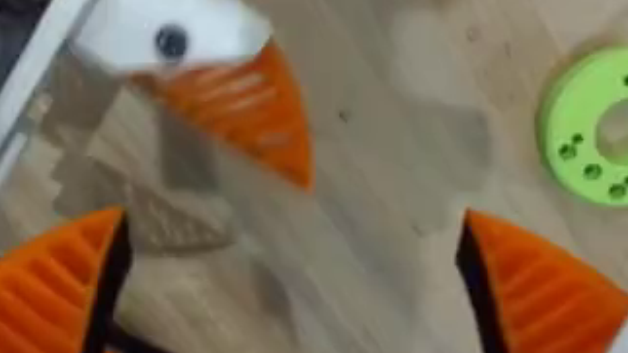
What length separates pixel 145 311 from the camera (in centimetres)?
44.6

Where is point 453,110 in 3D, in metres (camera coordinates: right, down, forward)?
(0.079, -0.038, 0.415)

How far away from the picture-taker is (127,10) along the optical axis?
0.724 feet

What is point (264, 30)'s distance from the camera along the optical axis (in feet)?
0.753

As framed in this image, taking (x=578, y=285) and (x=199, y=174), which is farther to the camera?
(x=199, y=174)

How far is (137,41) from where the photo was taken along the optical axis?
0.224 m

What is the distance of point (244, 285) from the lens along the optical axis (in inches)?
17.42

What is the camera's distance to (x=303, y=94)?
0.409 metres

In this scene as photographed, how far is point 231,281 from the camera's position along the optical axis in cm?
44.1

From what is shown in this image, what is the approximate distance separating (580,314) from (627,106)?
11.99 inches

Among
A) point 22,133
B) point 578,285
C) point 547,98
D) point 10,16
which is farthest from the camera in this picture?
point 547,98

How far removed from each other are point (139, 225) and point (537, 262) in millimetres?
310

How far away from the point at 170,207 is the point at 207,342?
0.309 ft

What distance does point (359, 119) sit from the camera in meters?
0.414

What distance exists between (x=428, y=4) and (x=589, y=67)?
0.302 ft

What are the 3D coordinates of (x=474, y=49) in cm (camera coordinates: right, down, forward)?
(8.9, -7.0, 40.5)

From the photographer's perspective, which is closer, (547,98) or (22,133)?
(22,133)

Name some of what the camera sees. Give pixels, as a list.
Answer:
- lime-green ring (625, 125)
